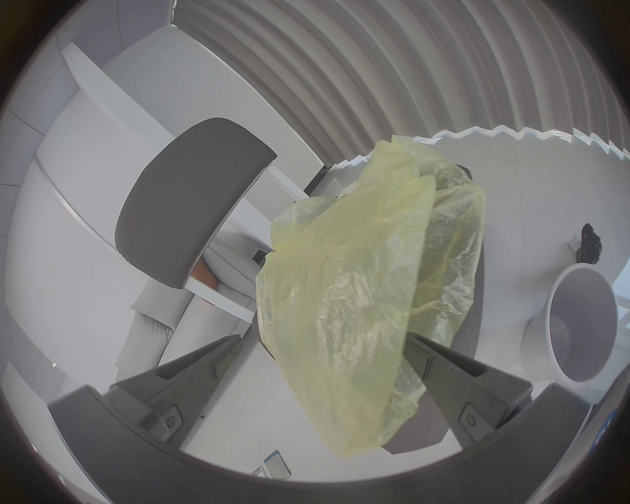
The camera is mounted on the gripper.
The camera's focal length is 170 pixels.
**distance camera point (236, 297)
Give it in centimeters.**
Approx. 82.0 centimeters

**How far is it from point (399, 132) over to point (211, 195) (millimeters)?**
Approx. 1422 millimeters

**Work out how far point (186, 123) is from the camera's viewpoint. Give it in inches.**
Approx. 41.8 inches

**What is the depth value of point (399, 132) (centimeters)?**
Approx. 107.6 centimeters

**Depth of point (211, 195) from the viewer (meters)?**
Approx. 0.297 meters

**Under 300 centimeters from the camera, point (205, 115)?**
Yes

